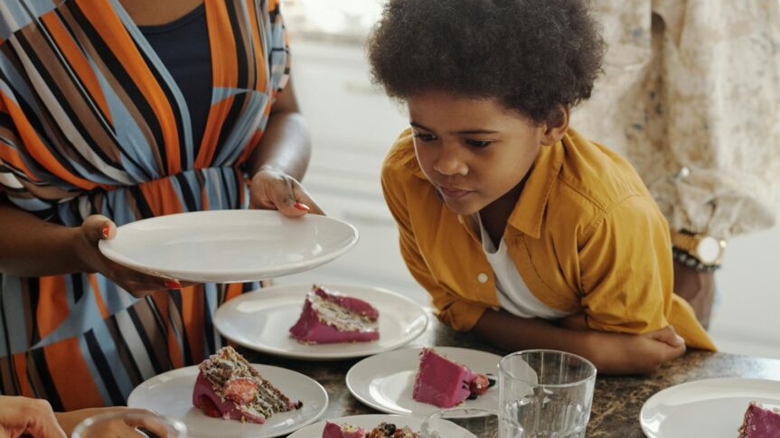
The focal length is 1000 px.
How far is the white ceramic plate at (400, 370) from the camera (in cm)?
126.0
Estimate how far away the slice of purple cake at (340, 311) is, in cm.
137.8
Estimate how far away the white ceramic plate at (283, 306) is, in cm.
144.8
